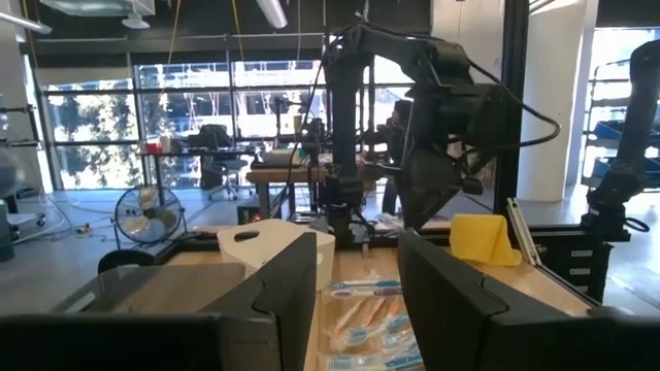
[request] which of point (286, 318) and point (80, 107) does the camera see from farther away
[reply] Point (80, 107) sits farther back.
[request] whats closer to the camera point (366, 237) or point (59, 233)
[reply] Point (366, 237) is nearer the lens.
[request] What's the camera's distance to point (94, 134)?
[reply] Maybe 14.8 feet.
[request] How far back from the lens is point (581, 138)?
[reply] The depth is 13.1 feet.
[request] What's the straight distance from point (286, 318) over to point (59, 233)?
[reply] That's roughly 15.1 feet.
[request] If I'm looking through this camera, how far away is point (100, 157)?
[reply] Somewhere near 14.9 feet.
